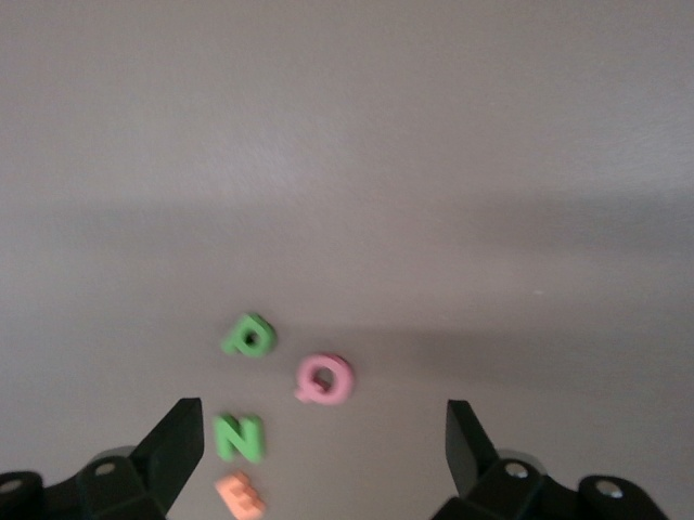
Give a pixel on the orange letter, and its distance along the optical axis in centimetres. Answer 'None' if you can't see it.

(x=240, y=496), 29.6 centimetres

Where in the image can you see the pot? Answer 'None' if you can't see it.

None

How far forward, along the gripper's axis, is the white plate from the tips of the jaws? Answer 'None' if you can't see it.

None

